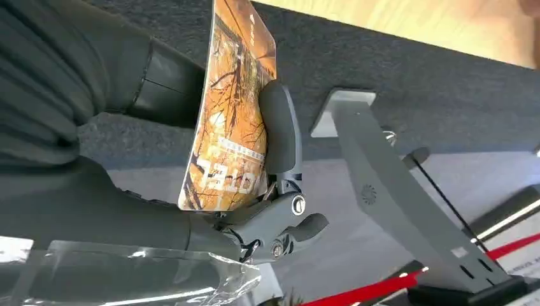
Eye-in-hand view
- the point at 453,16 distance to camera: 0.308 meters
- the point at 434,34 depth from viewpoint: 0.320 meters
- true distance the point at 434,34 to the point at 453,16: 0.024 meters
